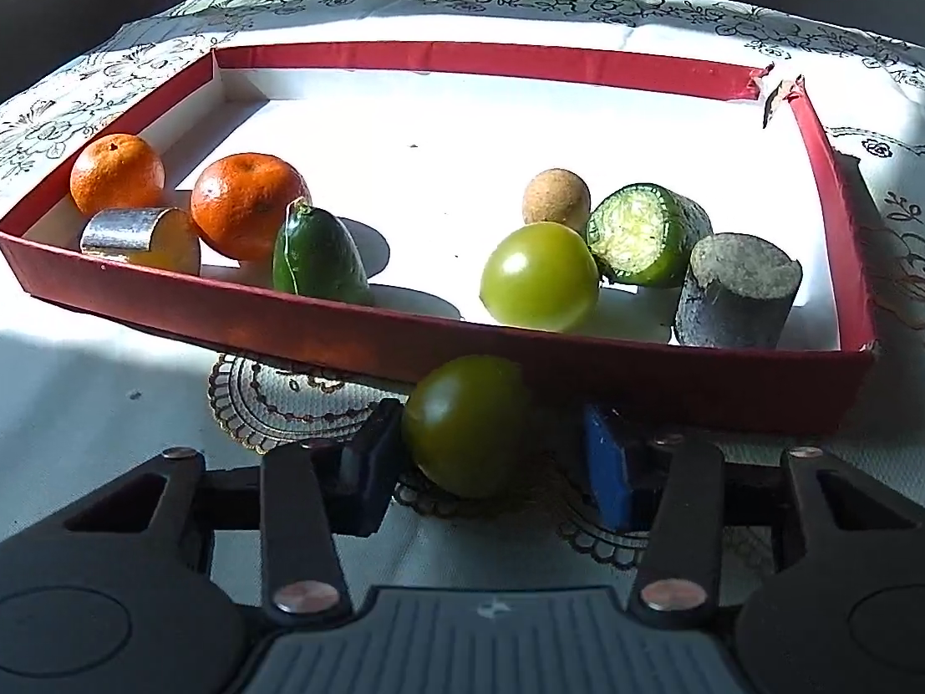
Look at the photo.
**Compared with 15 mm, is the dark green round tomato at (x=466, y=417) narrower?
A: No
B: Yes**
A

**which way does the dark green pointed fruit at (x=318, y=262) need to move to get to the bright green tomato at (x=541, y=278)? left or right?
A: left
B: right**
B

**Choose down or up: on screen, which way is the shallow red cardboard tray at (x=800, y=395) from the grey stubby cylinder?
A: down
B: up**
A

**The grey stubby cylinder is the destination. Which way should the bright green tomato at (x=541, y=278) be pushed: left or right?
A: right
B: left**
A

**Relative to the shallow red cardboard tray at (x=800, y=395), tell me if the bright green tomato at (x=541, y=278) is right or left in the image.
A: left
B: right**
A

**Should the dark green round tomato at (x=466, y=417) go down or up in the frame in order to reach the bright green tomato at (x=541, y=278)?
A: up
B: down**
A

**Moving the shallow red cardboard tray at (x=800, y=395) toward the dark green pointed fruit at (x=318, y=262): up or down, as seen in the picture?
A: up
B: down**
A

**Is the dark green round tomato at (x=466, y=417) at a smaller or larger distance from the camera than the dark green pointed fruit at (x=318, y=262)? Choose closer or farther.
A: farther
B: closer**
B

